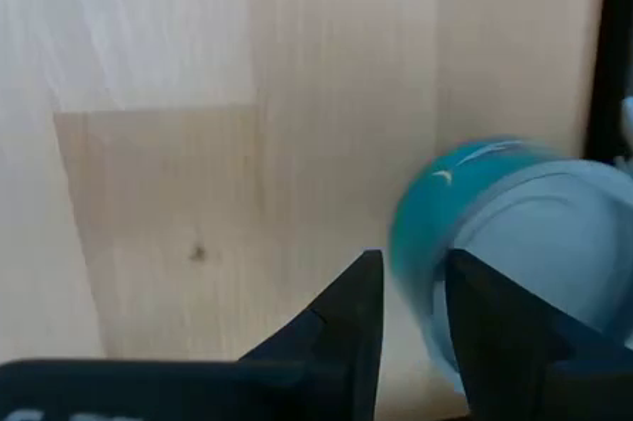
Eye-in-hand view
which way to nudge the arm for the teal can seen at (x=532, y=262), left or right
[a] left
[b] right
[b] right
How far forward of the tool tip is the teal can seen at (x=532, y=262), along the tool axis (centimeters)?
1.0 cm
